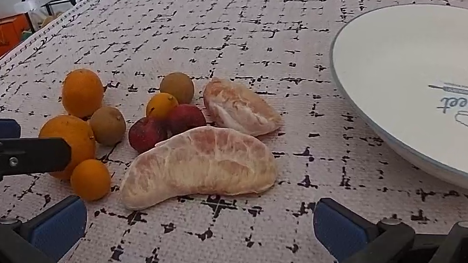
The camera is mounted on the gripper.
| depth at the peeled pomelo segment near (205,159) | 19.4 cm |
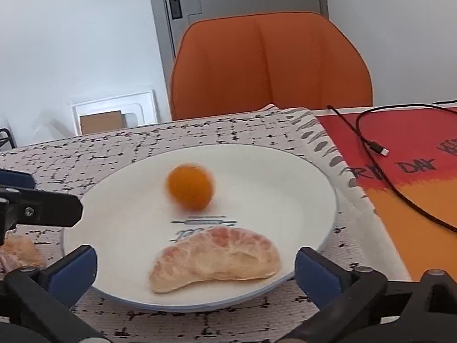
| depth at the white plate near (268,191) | 28.4 cm |
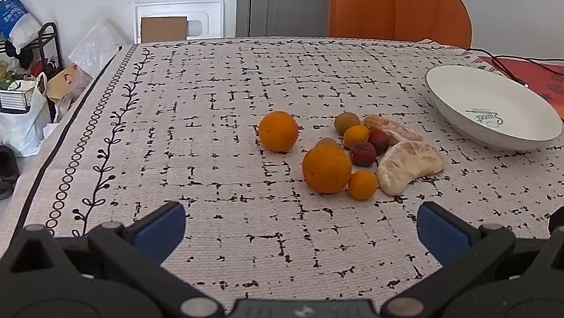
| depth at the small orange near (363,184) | 28.4 cm |
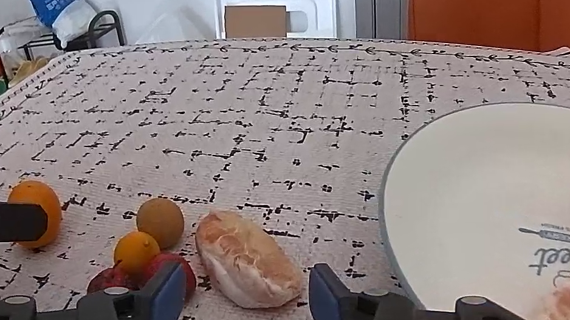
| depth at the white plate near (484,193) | 21.9 cm |
